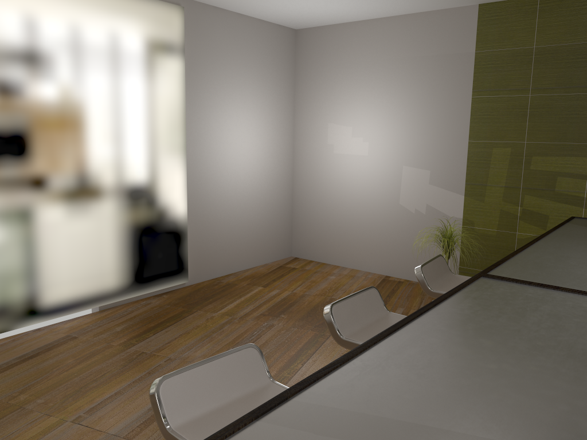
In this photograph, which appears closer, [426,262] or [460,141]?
[426,262]

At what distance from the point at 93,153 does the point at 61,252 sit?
0.83 metres

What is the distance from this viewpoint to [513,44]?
15.0 ft

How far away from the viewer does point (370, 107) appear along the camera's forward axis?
18.1 ft

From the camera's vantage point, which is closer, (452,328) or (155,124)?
(452,328)

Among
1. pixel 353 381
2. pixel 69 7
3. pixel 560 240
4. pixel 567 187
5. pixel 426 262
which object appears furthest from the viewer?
pixel 567 187

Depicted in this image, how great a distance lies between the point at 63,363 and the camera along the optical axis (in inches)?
133

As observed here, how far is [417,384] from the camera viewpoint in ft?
2.69

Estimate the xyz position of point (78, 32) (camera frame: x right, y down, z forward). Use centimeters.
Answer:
(-166, -144, 391)

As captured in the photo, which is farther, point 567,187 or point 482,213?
point 482,213

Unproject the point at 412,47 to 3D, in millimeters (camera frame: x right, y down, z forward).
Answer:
(1206, -1752, 5152)

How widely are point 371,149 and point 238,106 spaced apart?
1.51 meters

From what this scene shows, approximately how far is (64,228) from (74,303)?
638 millimetres

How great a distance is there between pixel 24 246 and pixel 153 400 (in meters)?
2.90

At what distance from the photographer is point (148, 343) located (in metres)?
3.71

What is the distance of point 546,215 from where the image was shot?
15.0 feet

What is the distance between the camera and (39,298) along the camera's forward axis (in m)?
3.92

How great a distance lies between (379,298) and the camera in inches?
90.8

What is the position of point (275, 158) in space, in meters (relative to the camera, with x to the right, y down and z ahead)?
(-0.21, -0.72, 5.98)

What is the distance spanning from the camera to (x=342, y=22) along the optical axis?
5595 mm

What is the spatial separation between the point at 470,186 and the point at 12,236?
400 centimetres

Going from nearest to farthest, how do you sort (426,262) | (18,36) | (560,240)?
(560,240) < (426,262) < (18,36)

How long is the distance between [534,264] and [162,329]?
10.00ft
